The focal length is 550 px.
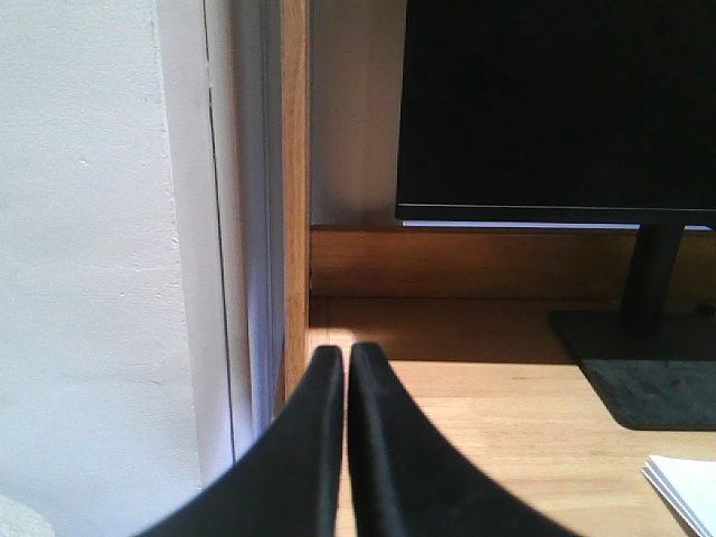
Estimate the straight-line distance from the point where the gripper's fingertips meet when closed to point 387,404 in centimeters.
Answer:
3.2

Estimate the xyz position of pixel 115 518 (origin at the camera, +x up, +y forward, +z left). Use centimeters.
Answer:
(-22.0, 45.8, 18.4)

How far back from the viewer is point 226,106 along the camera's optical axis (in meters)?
0.46

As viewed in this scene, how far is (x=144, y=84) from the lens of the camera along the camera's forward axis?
325 mm

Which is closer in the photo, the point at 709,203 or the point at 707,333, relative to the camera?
the point at 709,203

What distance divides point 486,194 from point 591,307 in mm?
290

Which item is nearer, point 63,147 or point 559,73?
point 63,147

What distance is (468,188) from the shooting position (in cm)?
41.6

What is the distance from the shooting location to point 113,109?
330 mm

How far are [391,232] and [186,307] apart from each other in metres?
0.29

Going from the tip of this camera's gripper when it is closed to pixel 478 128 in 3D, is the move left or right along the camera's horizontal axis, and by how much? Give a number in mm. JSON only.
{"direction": "right", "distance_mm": 98}

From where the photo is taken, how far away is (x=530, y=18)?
1.229ft

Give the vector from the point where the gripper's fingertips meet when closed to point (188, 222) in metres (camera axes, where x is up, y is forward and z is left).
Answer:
(0.048, 0.259, 0.105)

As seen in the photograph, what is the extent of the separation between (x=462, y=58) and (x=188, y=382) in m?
0.30

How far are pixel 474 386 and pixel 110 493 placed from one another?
1.027ft

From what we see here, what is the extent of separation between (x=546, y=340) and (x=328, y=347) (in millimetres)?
503

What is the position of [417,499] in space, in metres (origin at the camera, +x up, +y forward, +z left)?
(-0.029, 0.065, -0.009)

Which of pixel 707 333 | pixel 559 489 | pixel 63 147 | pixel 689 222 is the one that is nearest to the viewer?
pixel 63 147

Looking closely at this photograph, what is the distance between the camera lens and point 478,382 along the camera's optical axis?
49.5 cm

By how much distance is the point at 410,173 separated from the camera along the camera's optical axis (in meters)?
0.41

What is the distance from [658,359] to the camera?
0.52 metres

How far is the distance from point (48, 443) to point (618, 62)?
49.8 cm

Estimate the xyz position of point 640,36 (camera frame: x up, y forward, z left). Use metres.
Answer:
(0.144, 0.379, -0.203)

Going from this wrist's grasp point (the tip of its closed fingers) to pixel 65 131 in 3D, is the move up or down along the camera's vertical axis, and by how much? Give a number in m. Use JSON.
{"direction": "up", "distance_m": 0.100}

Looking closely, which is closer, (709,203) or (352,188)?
(709,203)

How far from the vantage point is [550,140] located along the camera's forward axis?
404mm

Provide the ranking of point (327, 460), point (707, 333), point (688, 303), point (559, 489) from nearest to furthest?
point (327, 460), point (559, 489), point (707, 333), point (688, 303)
